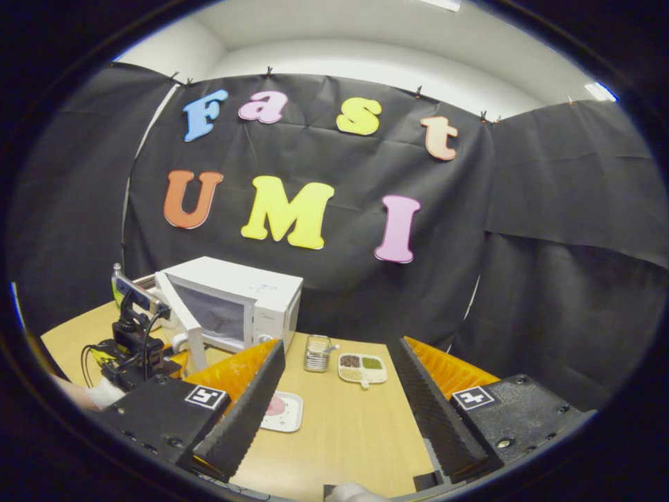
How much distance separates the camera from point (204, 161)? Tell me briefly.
84.6 cm, roughly.

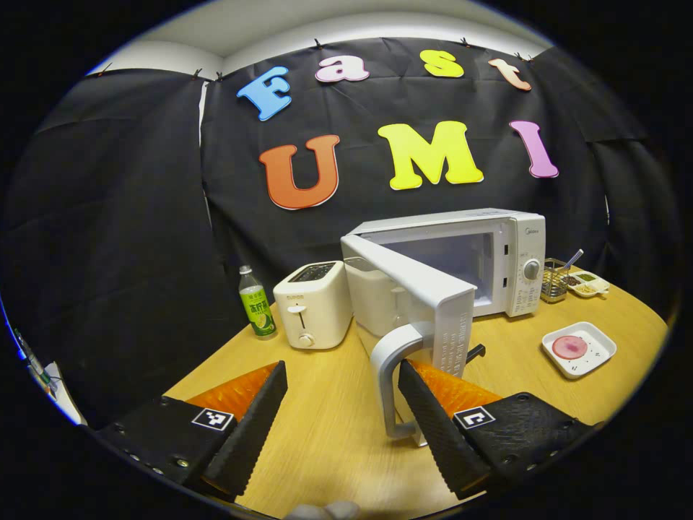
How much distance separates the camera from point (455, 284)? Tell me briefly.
12.4 cm, roughly.

